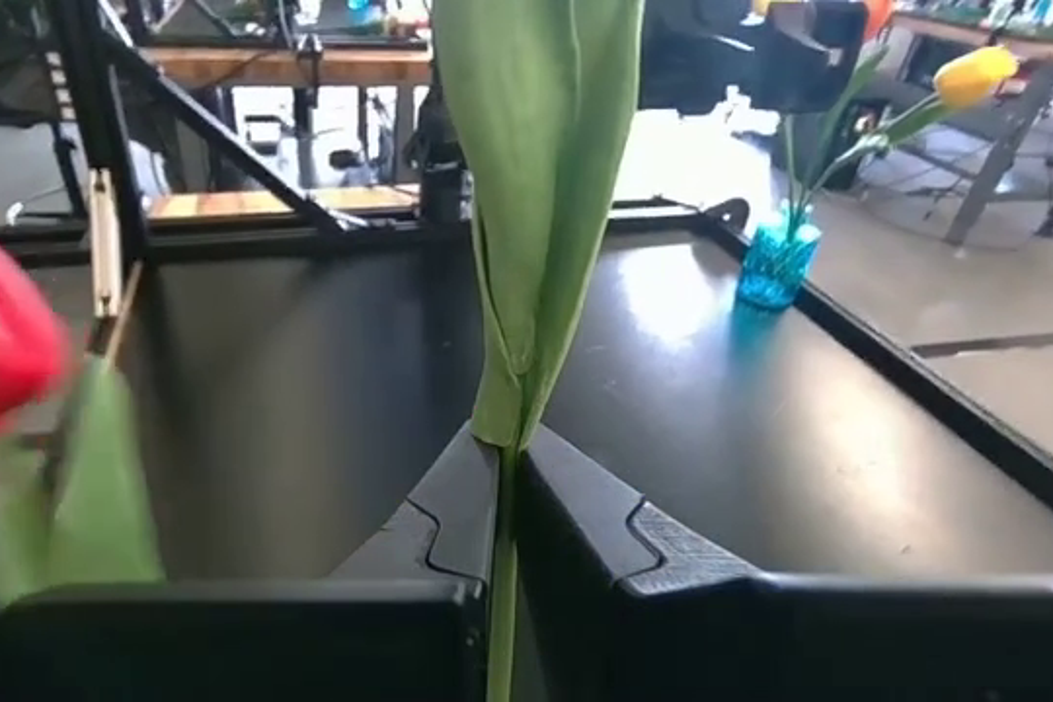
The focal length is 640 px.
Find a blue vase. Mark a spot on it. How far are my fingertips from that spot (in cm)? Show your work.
Where the fingertips would meet: at (516, 453), depth ≈ 10.9 cm
Blue vase: at (777, 260), depth ≈ 68.0 cm
Forward = object depth − fingertip depth = 68.0 − 10.9 = 57.1 cm
Right of the fingertips ≈ 33.7 cm
Down from the fingertips ≈ -11.0 cm
Total distance = √(forward² + right² + down²) = √(57.1² + 33.7² + (-11.0)²) = 67.2 cm
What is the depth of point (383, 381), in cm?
55.4
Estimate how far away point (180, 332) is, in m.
0.596
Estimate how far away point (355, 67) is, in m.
1.588
